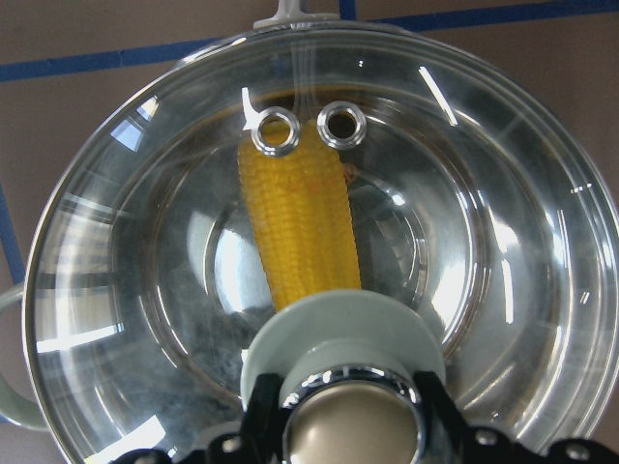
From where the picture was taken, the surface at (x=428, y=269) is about 26.7 centimetres away.
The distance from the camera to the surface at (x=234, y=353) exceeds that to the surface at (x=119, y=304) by 5.7 centimetres.
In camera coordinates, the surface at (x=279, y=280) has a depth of 22.1 centimetres.
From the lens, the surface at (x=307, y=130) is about 19.8 centimetres away.
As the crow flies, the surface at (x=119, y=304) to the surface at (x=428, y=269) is 17.0 centimetres.
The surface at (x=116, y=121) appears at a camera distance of 15.3 centimetres.
